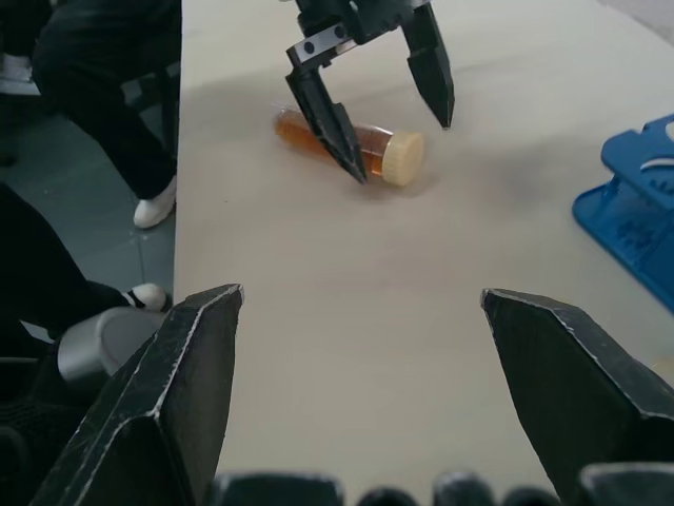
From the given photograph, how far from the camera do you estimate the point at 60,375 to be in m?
0.348

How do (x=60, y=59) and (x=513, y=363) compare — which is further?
(x=60, y=59)

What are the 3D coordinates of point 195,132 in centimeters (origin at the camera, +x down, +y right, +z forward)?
(-9.3, -10.6, 32.3)

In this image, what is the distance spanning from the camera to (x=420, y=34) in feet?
0.810

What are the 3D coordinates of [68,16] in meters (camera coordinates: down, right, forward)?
(-0.516, -0.574, 0.899)

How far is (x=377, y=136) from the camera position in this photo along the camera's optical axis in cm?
24.6

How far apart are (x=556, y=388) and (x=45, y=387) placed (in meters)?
0.395

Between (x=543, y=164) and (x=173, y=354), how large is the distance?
0.871 ft

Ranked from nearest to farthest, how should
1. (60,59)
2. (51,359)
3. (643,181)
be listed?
(643,181)
(51,359)
(60,59)

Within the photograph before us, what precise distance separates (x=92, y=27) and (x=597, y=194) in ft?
3.502

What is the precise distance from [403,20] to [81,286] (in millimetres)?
801

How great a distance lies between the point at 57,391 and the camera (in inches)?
13.43

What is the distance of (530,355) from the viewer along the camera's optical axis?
80 mm

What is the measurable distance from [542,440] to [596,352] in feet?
0.076

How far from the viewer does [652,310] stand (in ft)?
0.665

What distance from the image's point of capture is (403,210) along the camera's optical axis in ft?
0.832

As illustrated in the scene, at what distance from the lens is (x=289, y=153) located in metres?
0.294

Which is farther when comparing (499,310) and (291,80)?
(291,80)

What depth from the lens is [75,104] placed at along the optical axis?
955 millimetres

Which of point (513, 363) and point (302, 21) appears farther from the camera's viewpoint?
point (302, 21)

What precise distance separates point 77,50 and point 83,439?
111.7 cm

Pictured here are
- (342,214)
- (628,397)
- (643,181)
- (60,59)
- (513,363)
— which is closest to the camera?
(628,397)

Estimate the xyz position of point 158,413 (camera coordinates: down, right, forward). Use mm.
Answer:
(22, -23, 56)
